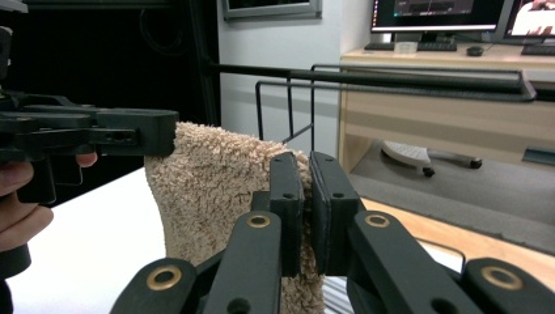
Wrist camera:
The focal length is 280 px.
closest to lens, pixel (282, 43) or pixel (369, 140):
Pixel (282, 43)
d(pixel (111, 158), pixel (138, 105)):
1.2 feet
estimated depth of pixel (111, 158):
5.2 feet
pixel (390, 96) camera range:
4.6 feet
Euclidean distance pixel (369, 140) to pixel (390, 96):
2.4 feet
